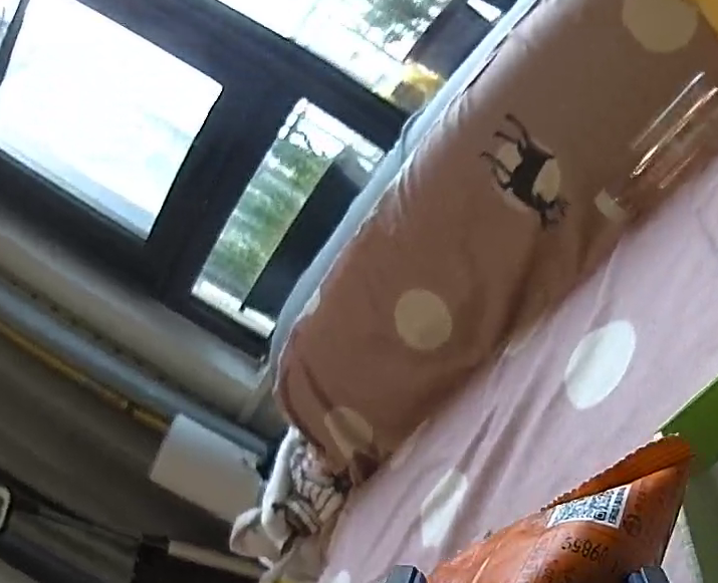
For this photo, is the point at x=410, y=68 or the point at x=135, y=262 closer to the camera?
Answer: the point at x=410, y=68
Which is farther from the spot the photo was taken from, the point at x=284, y=257 or the point at x=339, y=292?
Answer: the point at x=284, y=257
Which sits in front relative to the camera, the point at x=252, y=460 or the point at x=293, y=273?
Answer: the point at x=252, y=460
The point at x=94, y=83 — depth (metres)?
Answer: 1.40 meters
